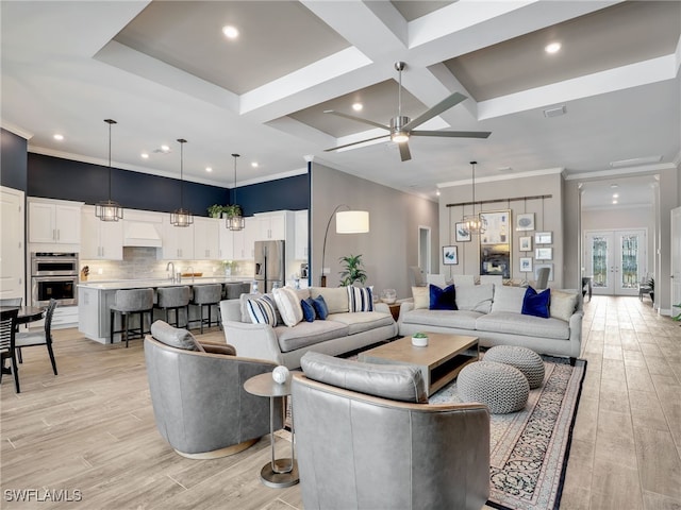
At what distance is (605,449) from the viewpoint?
8.16 feet

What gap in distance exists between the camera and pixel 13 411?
3146mm

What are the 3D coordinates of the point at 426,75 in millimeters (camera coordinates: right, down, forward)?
(877, -1835, 3904)

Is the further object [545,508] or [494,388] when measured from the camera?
[494,388]

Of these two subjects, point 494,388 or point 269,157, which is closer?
point 494,388

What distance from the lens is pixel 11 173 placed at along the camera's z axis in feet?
17.7

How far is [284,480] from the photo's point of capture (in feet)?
7.07

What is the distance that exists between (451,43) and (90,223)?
6938 millimetres

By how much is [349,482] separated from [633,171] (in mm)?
9176

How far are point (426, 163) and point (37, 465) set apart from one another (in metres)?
6.96

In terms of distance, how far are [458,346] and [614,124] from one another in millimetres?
4103

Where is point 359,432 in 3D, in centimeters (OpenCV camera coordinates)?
(7, 70, 149)

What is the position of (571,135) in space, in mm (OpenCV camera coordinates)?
(3519, -1820, 5801)

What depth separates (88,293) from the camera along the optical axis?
582cm

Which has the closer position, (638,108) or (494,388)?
(494,388)

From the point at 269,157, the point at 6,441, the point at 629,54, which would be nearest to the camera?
the point at 6,441

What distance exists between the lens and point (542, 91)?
15.4 feet

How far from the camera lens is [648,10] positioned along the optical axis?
3.24 meters

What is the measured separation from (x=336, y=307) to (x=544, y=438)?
10.1 feet

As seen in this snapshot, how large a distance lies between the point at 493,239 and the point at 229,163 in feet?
19.7

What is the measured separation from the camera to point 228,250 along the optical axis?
359 inches

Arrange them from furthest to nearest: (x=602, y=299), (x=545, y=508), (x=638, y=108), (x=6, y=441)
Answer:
(x=602, y=299) → (x=638, y=108) → (x=6, y=441) → (x=545, y=508)

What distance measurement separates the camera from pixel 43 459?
2416 mm
